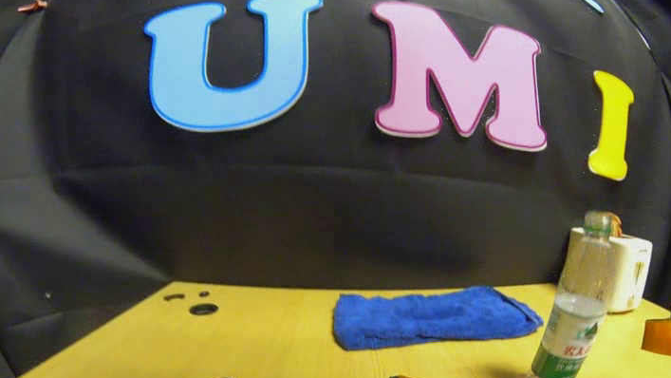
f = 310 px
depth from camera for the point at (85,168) 48.7 centimeters
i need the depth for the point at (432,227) 54.2 centimeters
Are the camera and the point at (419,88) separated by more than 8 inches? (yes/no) yes
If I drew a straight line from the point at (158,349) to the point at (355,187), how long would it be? 42.7 centimeters
